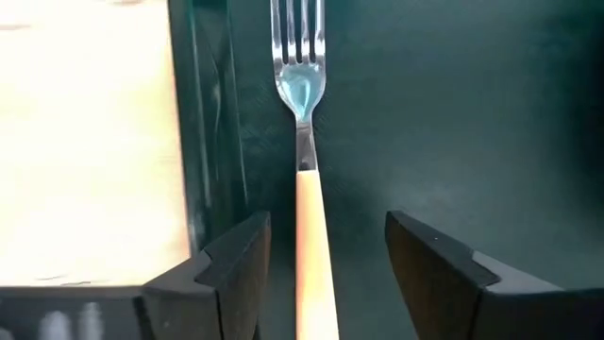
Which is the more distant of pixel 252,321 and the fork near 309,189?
fork near 309,189
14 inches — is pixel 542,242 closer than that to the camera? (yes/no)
yes
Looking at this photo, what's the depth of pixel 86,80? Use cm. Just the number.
13.5
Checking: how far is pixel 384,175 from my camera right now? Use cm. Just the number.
14.9
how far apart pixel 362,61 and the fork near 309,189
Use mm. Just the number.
68
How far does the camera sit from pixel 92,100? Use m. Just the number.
0.136
